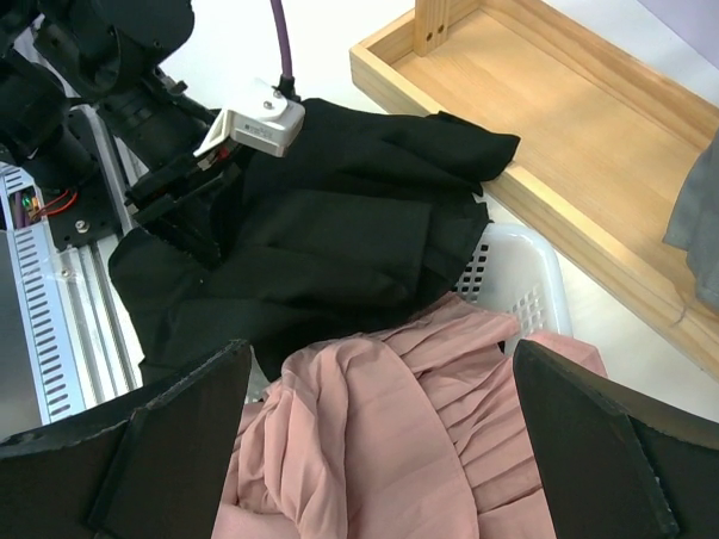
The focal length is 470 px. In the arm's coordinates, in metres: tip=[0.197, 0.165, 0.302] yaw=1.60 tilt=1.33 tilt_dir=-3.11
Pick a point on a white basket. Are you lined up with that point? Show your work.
White basket: at (521, 272)
Where the gripper would land if it went straight down: (385, 439)
Gap right in the picture ~ 0.113 m
Gap up in the picture ~ 0.137 m
Picture right, in the arm's axes = (cos(yaw), sin(yaw)) = (cos(1.60), sin(1.60)) = (-0.029, 1.000)
Picture up, in the arm's axes = (-sin(yaw), cos(yaw)) = (-1.000, -0.029)
Move = gap right * picture right + gap up * picture up = 0.113 * (-0.029, 1.000) + 0.137 * (-1.000, -0.029) = (-0.140, 0.109) m
New position = tip + move = (0.197, 0.165) + (-0.140, 0.109) = (0.057, 0.274) m
Length of the move = sqrt((-0.140)**2 + 0.109**2) = 0.177 m
Lined up (within 0.02 m)? 0.177 >= 0.02, so no
